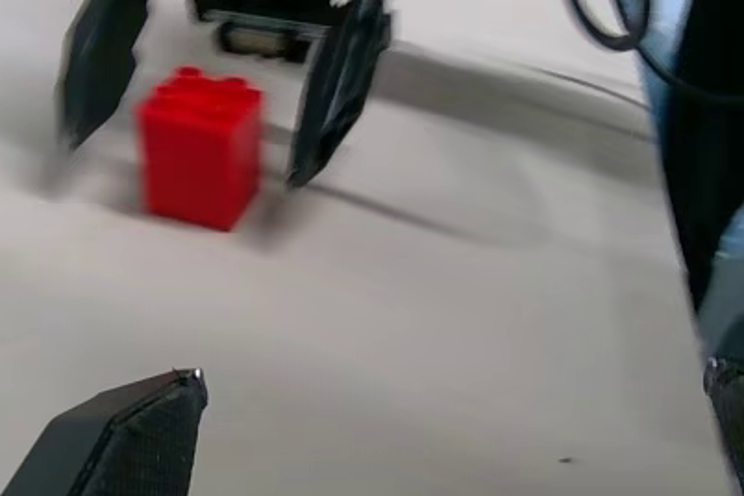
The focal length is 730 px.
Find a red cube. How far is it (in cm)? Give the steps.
Position in the image: (200, 148)
Edges: (195, 223), (202, 70)
Size in pixels = sqrt((202 - 195)^2 + (223 - 70)^2) = 153 px
Real size ≈ 4.8 cm
Distance = focal length * real size / size in pixels = 730 * 4.8 / 153 = 22.9 cm
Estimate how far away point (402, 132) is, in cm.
30.2
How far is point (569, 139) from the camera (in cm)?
32.7
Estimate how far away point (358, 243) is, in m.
0.243
